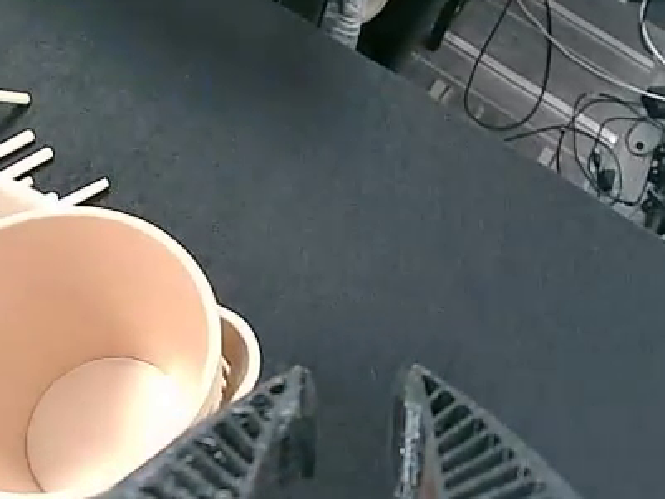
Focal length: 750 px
For the spot at (151,50) and the spot at (561,87), which is farther from the camera?

The spot at (561,87)

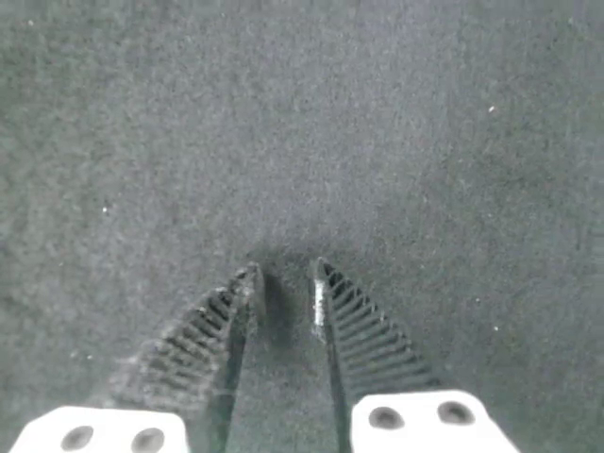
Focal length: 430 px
For the spot at (356,116) and the spot at (348,408), which is farther from the camera?

The spot at (356,116)

